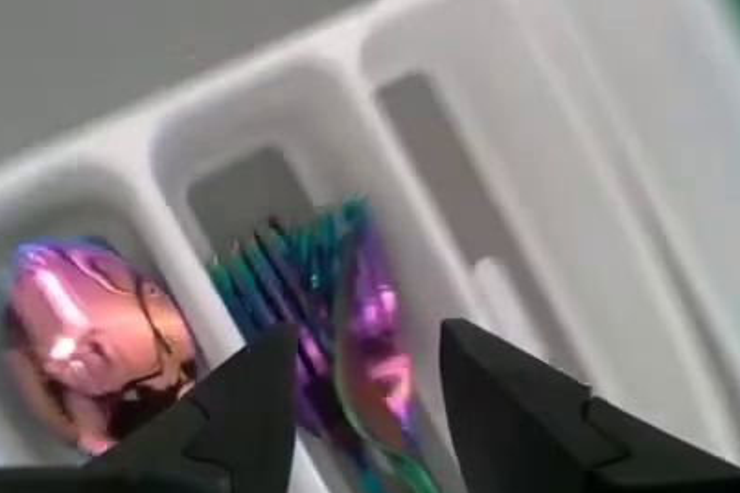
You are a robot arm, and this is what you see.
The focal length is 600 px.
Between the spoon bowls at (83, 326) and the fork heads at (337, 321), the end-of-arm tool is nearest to the fork heads.
